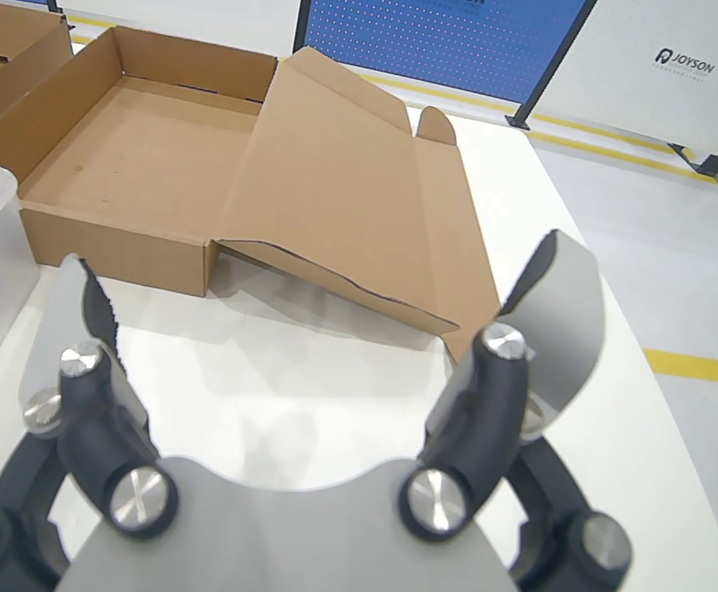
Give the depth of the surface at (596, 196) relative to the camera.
206.9 cm
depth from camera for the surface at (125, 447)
6.8 cm
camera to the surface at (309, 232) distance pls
31.5 cm
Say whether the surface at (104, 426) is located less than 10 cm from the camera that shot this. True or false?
True
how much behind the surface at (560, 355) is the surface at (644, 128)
235.7 cm
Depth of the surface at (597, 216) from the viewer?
196.1 cm
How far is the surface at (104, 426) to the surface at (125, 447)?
0.6 cm
